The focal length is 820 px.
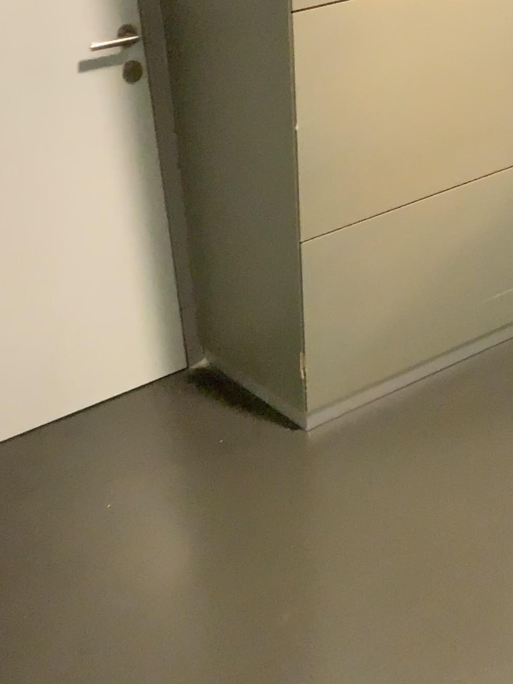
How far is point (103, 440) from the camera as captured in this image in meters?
2.31

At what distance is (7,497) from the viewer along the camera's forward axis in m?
2.12

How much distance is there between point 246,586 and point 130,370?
2.83ft

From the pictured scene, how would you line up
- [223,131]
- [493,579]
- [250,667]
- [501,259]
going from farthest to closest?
[501,259], [223,131], [493,579], [250,667]

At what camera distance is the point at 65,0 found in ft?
6.24

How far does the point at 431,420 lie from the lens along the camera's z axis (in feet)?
7.54

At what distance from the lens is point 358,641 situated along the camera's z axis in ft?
5.54

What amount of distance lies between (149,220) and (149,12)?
0.55 meters

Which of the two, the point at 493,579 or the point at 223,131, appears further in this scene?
the point at 223,131

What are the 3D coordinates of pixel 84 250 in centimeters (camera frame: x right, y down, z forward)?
(-47, -25, 221)

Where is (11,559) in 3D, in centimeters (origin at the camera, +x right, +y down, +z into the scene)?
(-58, 52, 193)

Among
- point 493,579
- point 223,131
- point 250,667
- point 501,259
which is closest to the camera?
point 250,667

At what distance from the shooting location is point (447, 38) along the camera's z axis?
196cm

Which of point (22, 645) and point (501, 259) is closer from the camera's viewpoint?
point (22, 645)

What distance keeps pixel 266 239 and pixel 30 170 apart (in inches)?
24.0

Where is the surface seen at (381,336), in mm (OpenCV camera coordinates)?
(342, -16, 2281)

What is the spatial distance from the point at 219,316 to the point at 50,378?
52 centimetres

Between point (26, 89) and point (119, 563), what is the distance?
114 cm

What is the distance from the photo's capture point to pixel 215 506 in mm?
2060

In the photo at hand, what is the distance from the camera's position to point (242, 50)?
71.3 inches

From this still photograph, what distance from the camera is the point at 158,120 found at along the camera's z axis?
217 centimetres

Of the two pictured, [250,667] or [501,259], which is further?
[501,259]

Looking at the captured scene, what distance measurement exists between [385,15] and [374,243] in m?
0.54
